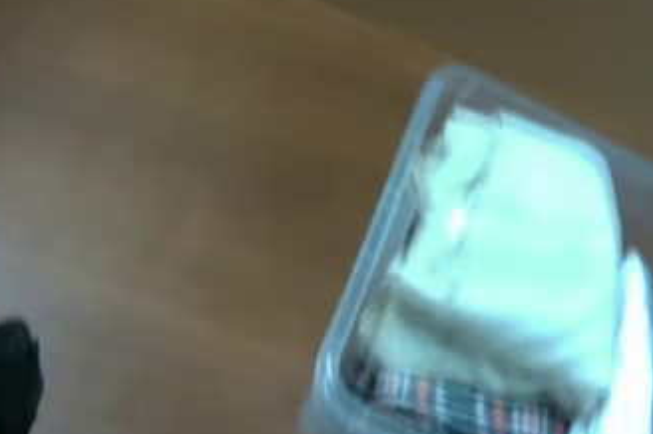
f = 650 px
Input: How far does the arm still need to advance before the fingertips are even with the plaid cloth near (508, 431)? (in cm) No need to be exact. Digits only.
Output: 21
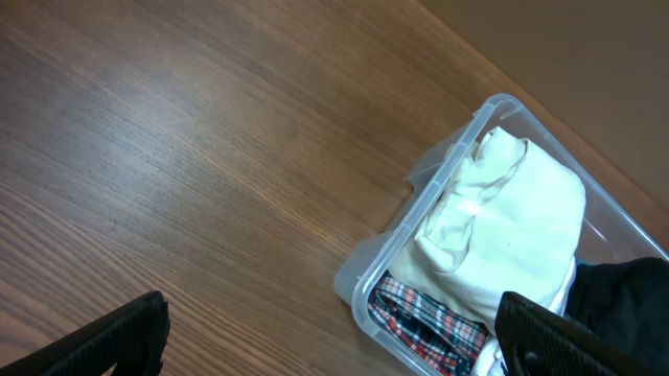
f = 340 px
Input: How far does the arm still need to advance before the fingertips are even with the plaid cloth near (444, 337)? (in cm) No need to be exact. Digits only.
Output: 18
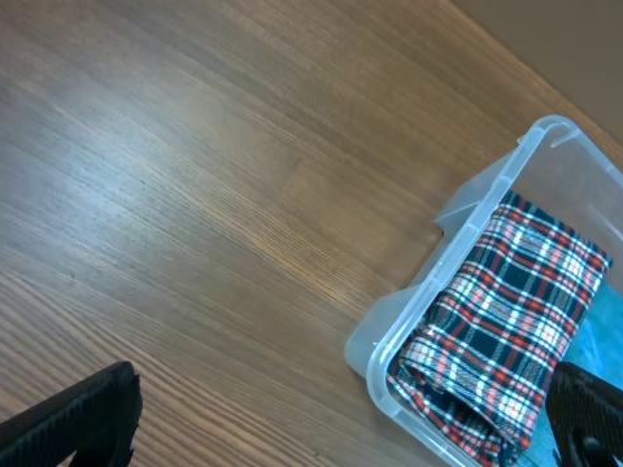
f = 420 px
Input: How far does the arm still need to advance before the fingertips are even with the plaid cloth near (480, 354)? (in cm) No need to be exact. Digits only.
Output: 21
